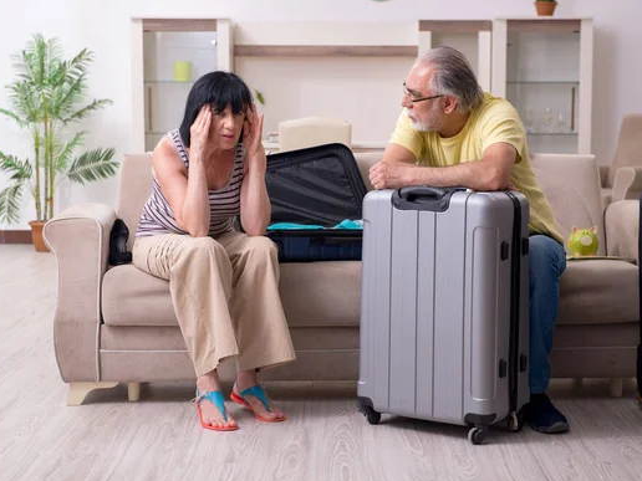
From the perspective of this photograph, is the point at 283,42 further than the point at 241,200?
Yes

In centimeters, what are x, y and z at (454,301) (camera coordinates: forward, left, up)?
(240, -33, -15)

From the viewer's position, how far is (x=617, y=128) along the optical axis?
21.9ft

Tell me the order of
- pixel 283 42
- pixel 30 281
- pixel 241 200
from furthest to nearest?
pixel 283 42
pixel 30 281
pixel 241 200

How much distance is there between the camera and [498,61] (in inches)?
242

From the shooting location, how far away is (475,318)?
237 cm

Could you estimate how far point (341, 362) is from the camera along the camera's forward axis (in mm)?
2782

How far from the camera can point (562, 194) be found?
318 cm

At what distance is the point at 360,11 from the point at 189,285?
4398mm

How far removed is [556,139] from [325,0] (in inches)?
70.8

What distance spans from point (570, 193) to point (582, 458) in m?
1.13

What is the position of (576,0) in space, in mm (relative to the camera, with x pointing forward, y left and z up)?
(6548, -1715, 1611)

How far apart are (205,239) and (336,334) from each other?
19.0 inches

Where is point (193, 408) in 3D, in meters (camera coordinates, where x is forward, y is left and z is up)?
(2.76, 0.36, -0.47)

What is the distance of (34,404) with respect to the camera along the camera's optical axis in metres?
2.83

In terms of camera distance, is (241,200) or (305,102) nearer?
(241,200)

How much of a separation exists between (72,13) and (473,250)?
5065mm

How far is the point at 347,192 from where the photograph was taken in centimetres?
314

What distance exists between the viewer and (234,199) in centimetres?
280

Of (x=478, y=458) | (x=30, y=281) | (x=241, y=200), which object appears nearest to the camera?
(x=478, y=458)

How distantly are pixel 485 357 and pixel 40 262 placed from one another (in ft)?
13.5

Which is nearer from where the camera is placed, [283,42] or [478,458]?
[478,458]

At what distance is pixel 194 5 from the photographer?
21.8 feet
